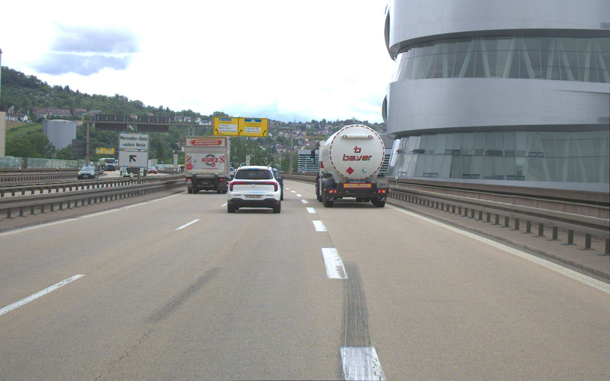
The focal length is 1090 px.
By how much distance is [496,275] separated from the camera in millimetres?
16082

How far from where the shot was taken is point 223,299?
13.0m

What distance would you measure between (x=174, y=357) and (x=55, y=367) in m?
1.00

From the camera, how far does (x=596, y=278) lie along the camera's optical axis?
1592 centimetres

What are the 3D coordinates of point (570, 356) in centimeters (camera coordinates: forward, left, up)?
(915, -225, -142)

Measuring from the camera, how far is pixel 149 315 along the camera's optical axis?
37.5ft

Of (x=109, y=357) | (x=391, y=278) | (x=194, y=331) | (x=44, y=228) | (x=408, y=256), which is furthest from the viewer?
(x=44, y=228)

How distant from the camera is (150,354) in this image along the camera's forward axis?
9.09 m

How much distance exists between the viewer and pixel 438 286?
1460 cm

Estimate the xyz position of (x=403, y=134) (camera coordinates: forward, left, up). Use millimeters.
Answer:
(43276, -4001, 2052)

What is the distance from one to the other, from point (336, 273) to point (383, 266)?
142 centimetres

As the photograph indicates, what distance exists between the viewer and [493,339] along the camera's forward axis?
33.2 ft

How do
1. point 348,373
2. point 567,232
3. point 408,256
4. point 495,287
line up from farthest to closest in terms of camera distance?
point 567,232
point 408,256
point 495,287
point 348,373

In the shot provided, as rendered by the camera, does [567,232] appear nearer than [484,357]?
No

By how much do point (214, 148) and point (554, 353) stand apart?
187 ft

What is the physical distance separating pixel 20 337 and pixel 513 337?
4569 mm

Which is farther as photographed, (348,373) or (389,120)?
(389,120)

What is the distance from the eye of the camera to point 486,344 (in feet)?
32.1

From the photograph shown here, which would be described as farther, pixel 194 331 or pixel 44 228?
pixel 44 228

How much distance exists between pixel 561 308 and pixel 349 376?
191 inches

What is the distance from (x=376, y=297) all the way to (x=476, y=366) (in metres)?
4.66

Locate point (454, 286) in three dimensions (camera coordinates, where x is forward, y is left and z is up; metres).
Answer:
(14.61, -2.03, -1.33)

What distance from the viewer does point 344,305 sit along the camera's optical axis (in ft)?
40.9
